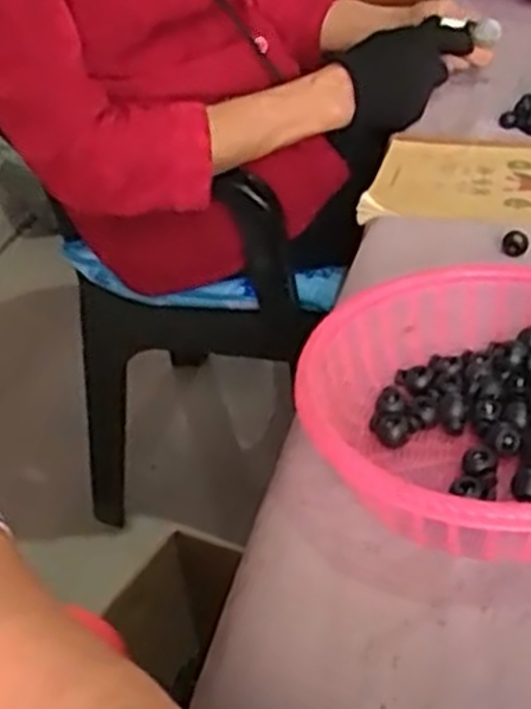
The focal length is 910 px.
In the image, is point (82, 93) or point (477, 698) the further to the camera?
point (82, 93)

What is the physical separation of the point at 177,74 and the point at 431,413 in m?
0.527

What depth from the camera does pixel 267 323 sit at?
0.934 m

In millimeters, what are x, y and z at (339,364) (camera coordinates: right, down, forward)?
(36, 5, 434)

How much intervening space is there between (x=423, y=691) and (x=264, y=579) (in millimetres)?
81

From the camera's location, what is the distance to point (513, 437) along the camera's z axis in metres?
0.401

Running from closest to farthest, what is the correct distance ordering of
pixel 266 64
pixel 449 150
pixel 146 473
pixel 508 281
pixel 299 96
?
pixel 508 281
pixel 449 150
pixel 299 96
pixel 266 64
pixel 146 473

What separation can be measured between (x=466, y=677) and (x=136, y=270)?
27.62 inches

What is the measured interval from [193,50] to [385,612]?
63.5 cm

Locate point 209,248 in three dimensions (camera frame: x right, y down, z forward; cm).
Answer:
(-5.6, -10.6, 92.4)

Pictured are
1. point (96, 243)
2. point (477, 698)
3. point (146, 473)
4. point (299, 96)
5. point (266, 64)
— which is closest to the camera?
point (477, 698)

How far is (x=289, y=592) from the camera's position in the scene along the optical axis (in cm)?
36.0

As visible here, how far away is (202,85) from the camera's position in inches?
33.42

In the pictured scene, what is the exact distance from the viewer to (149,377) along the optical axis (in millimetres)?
1438

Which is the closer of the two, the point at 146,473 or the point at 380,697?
the point at 380,697

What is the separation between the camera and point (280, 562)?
0.373m

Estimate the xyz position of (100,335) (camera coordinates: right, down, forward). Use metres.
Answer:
(-0.178, -0.020, 1.011)

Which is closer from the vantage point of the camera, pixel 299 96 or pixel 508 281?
pixel 508 281

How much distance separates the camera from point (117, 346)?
39.44 inches

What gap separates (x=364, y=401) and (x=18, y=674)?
22.0 centimetres

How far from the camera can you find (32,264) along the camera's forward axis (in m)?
1.841

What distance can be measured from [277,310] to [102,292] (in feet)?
0.650

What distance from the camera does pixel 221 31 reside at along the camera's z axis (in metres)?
0.850
